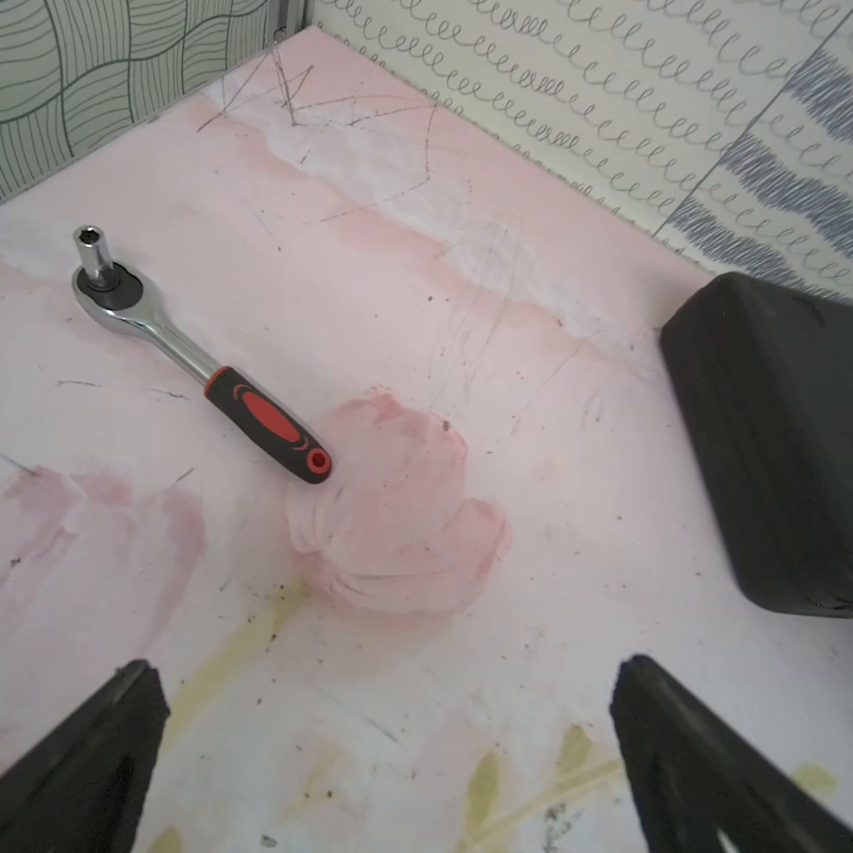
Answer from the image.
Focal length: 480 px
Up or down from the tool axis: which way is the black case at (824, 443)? Move down.
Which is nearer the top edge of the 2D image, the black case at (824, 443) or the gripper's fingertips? The black case at (824, 443) is nearer the top of the 2D image than the gripper's fingertips.
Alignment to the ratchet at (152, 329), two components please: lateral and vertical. Adjust 0.115 meters left and 0.019 meters up.
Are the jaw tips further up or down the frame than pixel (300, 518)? In the frame, the jaw tips appear further down.
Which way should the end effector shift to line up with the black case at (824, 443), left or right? That's right.
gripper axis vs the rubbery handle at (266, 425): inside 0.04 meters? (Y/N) N
